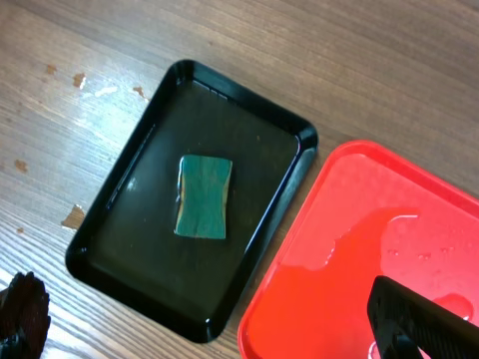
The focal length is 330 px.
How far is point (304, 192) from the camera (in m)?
0.393
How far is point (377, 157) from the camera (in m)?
0.391
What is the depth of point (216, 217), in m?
0.360
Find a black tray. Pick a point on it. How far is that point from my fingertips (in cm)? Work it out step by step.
Where the fingertips would meet: at (205, 294), depth ≈ 9.5 cm
Black tray: at (175, 275), depth ≈ 38.0 cm
Forward = object depth - fingertip depth = 38.0 - 9.5 = 28.5 cm
Right of the fingertips ≈ -3.8 cm
Down from the fingertips ≈ 7.8 cm
Total distance = √(forward² + right² + down²) = √(28.5² + (-3.8)² + 7.8²) = 29.8 cm
